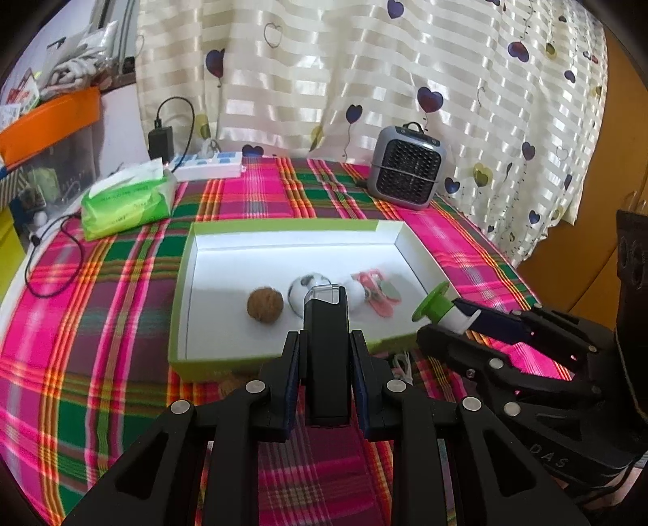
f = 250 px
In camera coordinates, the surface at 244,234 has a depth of ten inches.
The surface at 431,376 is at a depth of seven inches.
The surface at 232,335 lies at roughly seven inches from the camera.
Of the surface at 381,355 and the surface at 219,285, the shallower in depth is the surface at 381,355.
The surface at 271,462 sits five inches from the camera.
